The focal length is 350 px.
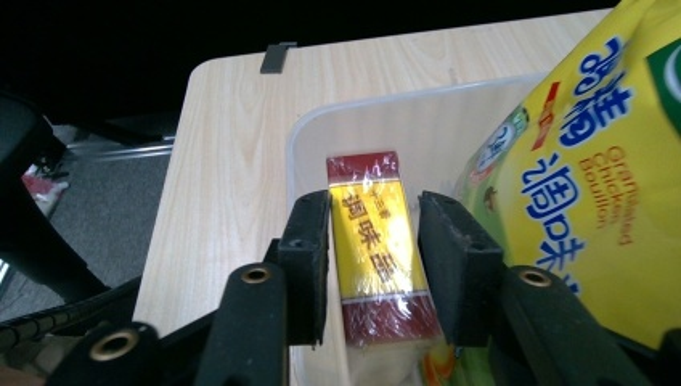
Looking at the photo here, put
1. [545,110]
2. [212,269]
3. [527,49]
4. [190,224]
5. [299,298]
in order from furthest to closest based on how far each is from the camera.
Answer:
[527,49] > [190,224] > [212,269] > [545,110] > [299,298]

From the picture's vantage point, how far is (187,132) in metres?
0.31

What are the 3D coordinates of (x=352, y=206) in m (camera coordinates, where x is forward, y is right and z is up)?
(0.086, 0.003, -0.003)

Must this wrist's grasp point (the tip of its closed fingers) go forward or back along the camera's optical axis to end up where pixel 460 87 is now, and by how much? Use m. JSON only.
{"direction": "forward", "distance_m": 0.067}

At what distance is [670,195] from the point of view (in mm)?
78

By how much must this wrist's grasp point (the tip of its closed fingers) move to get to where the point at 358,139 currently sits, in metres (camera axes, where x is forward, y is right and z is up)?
(0.081, 0.002, 0.036)

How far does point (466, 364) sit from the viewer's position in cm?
12.1

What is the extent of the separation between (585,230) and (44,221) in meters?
0.44

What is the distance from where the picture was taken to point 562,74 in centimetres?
12.9

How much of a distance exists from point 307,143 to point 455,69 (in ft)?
0.71

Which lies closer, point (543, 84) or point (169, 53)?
point (543, 84)

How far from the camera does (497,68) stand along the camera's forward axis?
323 millimetres

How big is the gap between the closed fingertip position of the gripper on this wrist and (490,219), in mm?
48

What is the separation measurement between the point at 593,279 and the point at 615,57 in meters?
0.07

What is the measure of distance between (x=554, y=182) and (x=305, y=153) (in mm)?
110

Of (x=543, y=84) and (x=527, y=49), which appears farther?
(x=527, y=49)

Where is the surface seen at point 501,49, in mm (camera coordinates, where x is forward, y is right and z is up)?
(338, 158, 140)

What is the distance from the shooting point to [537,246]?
0.11 metres

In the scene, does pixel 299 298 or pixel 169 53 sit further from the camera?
pixel 169 53

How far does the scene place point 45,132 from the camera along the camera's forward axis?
0.26 metres

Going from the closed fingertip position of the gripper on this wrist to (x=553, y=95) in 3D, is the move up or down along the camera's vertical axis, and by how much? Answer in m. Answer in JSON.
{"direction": "up", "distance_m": 0.043}

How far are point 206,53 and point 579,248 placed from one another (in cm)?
92.9

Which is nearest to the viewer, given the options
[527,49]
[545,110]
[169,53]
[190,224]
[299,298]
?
[299,298]

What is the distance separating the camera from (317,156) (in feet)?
0.60

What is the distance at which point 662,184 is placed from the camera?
0.261 ft

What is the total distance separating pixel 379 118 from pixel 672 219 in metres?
0.13

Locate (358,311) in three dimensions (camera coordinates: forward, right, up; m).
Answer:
(0.074, 0.004, -0.025)
